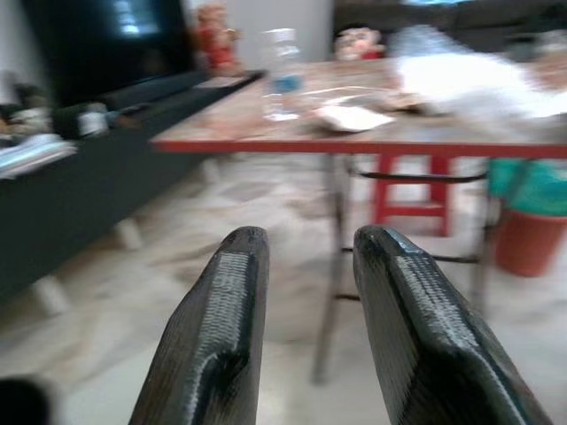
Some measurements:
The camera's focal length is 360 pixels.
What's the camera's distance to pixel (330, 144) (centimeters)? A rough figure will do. 51
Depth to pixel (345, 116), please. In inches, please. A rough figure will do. 21
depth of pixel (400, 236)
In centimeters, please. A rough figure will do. 8
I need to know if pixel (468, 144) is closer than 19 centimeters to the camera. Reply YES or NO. NO.
